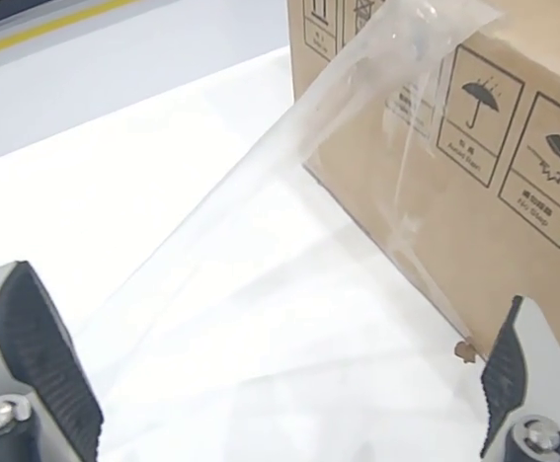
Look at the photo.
Who is nearer to the camera, the spot at (x=273, y=354) or the spot at (x=483, y=7)?
Answer: spot at (x=483, y=7)
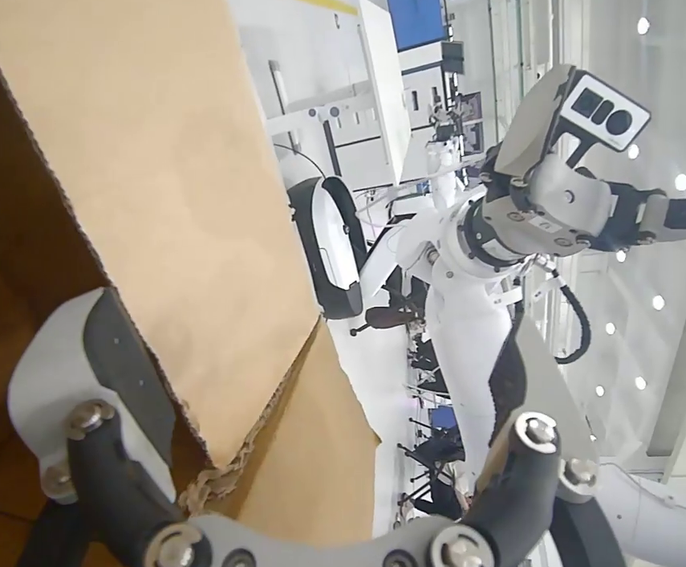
Who is nearer to the camera, the spot at (x=470, y=396) or the spot at (x=643, y=43)?
Answer: spot at (x=470, y=396)
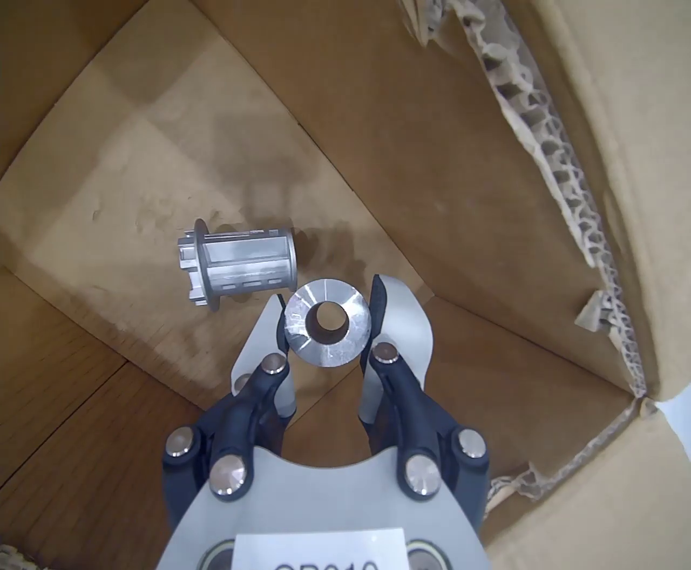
Who is nearer to the camera, the flange @ (x=238, y=263) or the spot at (x=378, y=260)?
Answer: flange @ (x=238, y=263)
